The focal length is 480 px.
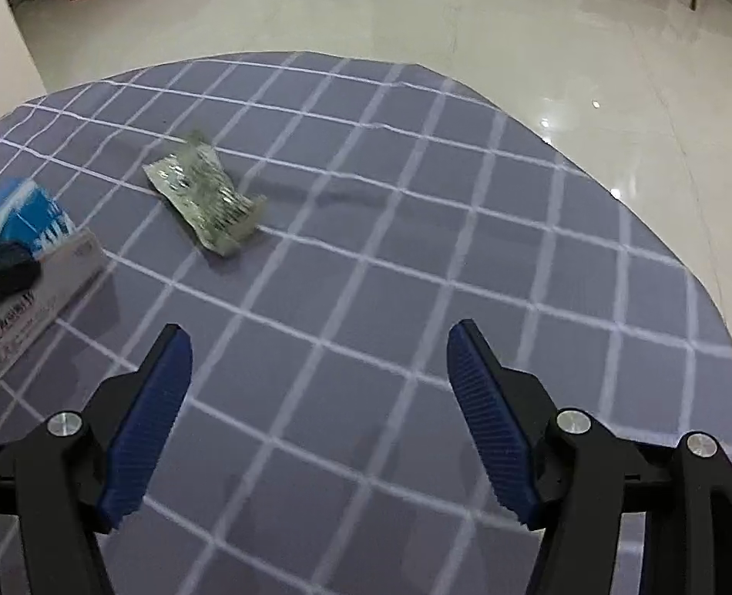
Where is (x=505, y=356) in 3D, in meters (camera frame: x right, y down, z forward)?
(0.046, 0.021, 0.154)

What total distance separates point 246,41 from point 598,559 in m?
1.896

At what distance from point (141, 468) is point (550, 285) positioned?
0.145 m

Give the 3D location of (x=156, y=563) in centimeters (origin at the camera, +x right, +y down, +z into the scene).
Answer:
(-6.0, 8.5, 11.9)

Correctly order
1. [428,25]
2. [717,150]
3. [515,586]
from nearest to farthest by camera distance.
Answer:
[515,586], [717,150], [428,25]

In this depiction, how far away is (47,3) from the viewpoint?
88.06 inches

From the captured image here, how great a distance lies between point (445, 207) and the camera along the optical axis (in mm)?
188

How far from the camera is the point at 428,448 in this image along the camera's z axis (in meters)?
0.140

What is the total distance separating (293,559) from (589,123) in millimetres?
1428

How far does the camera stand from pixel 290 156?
0.208 meters

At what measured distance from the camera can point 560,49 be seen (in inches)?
57.45

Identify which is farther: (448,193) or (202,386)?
(448,193)

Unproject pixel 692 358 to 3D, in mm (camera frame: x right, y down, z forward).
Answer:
(121, 28, 145)

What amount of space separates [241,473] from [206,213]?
103mm

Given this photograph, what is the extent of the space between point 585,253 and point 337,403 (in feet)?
0.358

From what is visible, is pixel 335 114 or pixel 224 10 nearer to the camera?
pixel 335 114

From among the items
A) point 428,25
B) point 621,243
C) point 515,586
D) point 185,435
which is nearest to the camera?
point 515,586

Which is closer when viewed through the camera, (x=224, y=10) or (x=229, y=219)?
(x=229, y=219)

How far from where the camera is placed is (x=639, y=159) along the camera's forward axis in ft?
3.771

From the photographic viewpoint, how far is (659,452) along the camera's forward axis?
7.4cm

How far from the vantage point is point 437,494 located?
0.132 metres

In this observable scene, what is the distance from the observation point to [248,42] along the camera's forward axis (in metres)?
1.574
